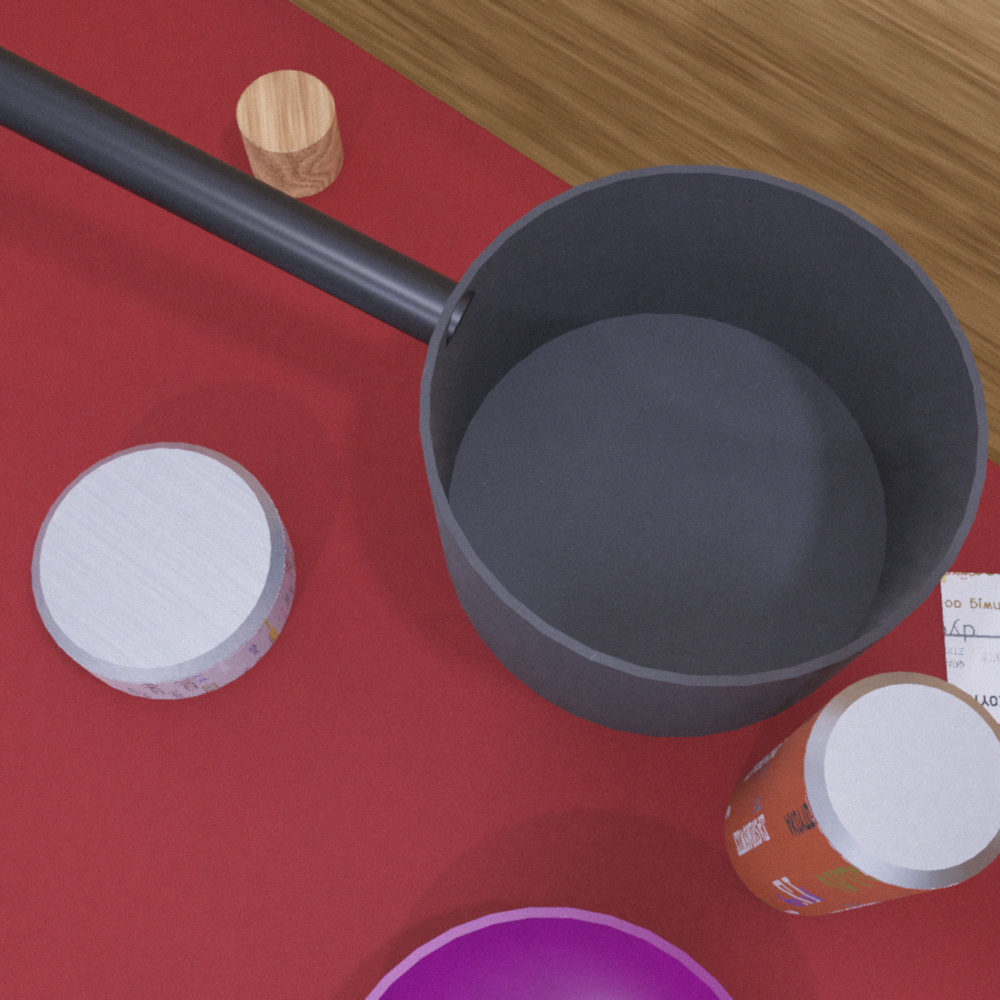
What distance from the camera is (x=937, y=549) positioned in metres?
0.41

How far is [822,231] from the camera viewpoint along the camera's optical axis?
440mm

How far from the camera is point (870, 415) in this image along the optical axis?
0.49 meters

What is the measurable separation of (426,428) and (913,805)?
0.564 feet

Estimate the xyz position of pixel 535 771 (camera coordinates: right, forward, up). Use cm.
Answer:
(1.2, 46.2, -9.3)

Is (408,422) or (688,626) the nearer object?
(688,626)

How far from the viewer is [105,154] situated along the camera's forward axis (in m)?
0.41

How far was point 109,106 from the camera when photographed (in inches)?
16.41

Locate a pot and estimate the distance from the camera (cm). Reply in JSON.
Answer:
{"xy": [638, 415], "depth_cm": 50.2}

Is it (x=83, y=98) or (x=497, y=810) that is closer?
(x=83, y=98)

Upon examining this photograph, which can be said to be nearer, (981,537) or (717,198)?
(717,198)

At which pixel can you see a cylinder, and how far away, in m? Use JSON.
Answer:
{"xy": [291, 132], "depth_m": 0.511}

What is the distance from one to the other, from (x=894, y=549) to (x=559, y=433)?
126 millimetres

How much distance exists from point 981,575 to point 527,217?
20.9 cm

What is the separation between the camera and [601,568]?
0.48 metres

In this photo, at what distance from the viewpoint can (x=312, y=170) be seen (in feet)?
1.72

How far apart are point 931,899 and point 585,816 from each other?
0.384ft

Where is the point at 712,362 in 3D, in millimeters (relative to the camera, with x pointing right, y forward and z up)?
(80, 510, 52)

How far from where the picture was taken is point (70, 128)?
0.41 m
